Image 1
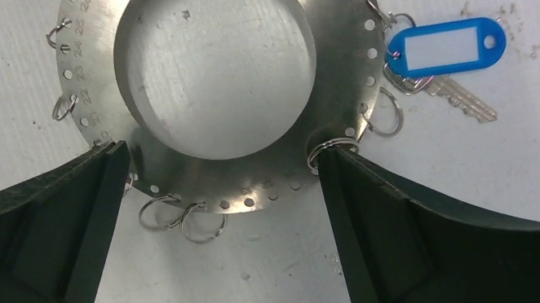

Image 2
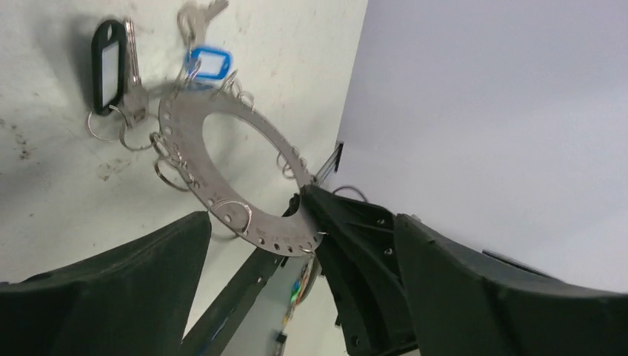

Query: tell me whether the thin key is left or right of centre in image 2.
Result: Left.
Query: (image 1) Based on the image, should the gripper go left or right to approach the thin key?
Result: Right.
